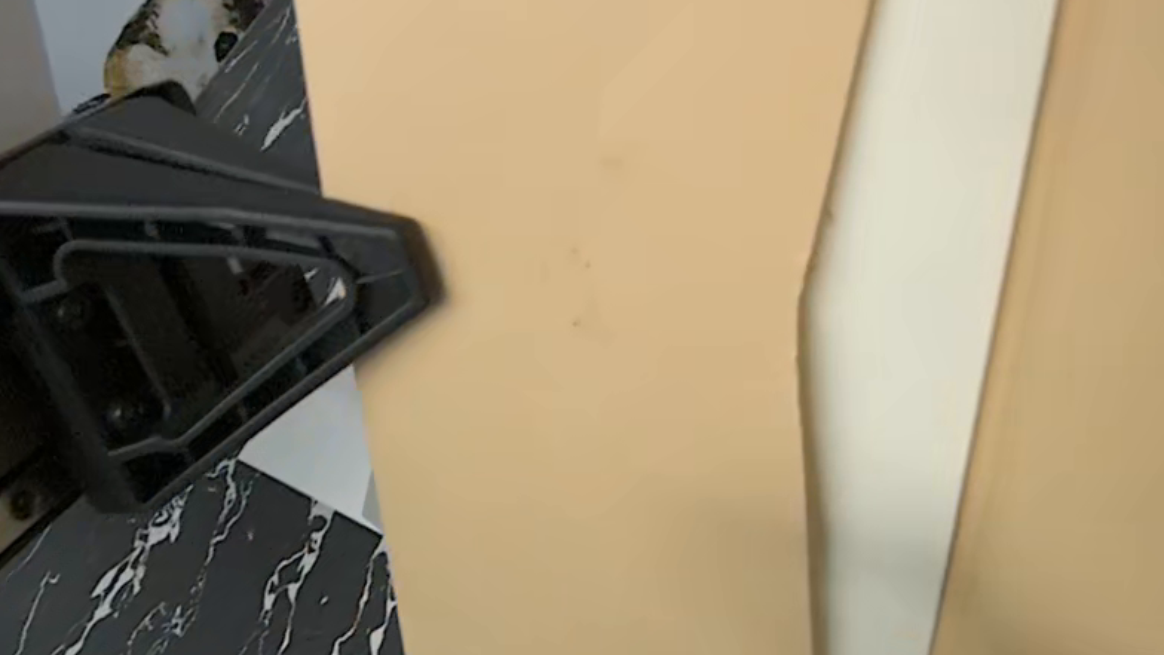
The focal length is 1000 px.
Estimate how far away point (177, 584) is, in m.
0.42
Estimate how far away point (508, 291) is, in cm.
15.6
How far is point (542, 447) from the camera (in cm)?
16.7
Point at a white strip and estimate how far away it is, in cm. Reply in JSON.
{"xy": [961, 21], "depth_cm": 11.0}
